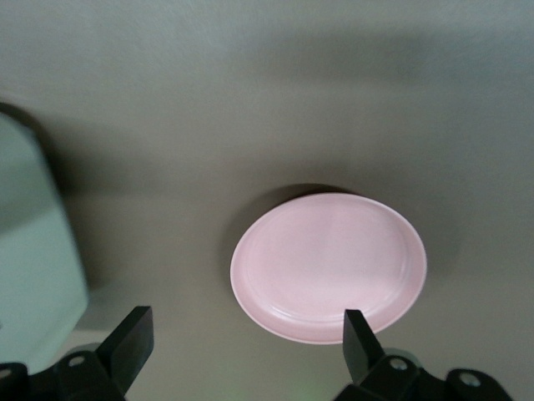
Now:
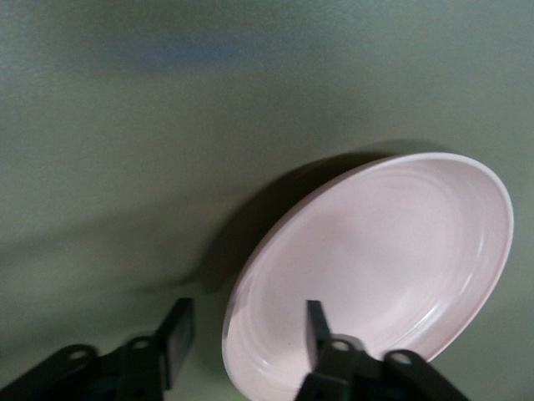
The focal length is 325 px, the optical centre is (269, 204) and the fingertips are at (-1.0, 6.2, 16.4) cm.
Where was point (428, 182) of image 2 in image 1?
[378, 220]
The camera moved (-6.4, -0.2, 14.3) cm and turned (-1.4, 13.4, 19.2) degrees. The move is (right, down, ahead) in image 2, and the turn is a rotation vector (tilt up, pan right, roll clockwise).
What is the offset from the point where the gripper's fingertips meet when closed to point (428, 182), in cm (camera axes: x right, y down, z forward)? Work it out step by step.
In image 1: (378, 220)
Lens distortion: small
Without the rotation = (378, 220) rotated by (1.4, -13.4, -19.2) degrees = (298, 189)
Disparity in x = 298 - 428 = -130 px
Pixels from centre = 298 - 269 = 29 px
Depth = (focal length * move right - pixels from centre * move ahead) / disparity = (325 * (-6.4) - 29 * 14.3) / (-130) = (-2080 - 414.7) / (-130) = -2494.7 / (-130) = 19.2 cm
Right of the camera = (x - centre x) * depth / focal length = (428 - 269) * 19.2 / 325 = 9.4 cm
Down from the camera = (y - centre y) * depth / focal length = (182 - 204) * 19.2 / 325 = -1.3 cm
Offset = (right, down, depth) - fingertips = (9.4, -1.3, 19.2) - (-1.0, 6.2, 16.4) = (10.4, -7.5, 2.8) cm
Between the fingers? no
